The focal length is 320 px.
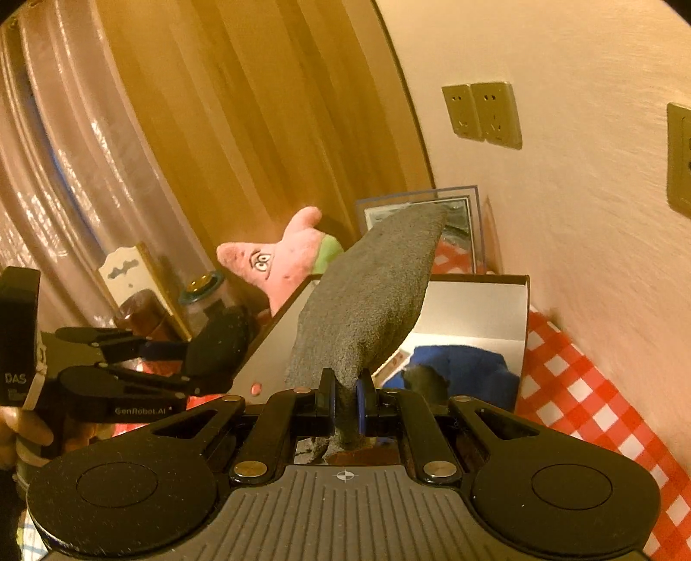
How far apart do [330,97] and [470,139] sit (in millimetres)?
268

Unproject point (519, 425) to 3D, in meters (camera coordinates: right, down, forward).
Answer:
(0.046, 0.033, 0.069)

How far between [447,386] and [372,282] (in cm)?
23.8

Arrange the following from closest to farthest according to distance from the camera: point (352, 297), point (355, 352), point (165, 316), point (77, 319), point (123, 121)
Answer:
1. point (355, 352)
2. point (352, 297)
3. point (165, 316)
4. point (123, 121)
5. point (77, 319)

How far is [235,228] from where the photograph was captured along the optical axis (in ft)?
1.981

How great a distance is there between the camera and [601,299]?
28.8 cm

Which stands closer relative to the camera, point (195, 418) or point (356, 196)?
point (195, 418)

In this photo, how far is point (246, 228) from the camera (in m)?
0.609

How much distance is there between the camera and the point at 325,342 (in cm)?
13.5

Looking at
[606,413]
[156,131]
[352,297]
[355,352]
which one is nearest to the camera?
[355,352]

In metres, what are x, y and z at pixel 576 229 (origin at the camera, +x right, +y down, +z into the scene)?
(0.273, -0.080, 0.297)

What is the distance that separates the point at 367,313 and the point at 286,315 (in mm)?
362

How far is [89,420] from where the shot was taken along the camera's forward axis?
0.135 meters

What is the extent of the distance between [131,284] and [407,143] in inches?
51.98

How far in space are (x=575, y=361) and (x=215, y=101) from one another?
0.705 m

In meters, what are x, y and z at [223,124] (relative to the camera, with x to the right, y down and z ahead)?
(-0.217, -0.316, 0.497)

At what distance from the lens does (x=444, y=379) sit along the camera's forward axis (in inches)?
13.36

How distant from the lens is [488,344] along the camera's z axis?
42.2 cm

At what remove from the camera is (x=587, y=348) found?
0.336 meters

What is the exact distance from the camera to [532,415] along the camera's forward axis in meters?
0.316

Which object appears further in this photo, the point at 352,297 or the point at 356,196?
the point at 356,196

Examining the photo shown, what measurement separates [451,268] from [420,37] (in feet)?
1.408

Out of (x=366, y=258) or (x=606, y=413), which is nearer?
(x=366, y=258)
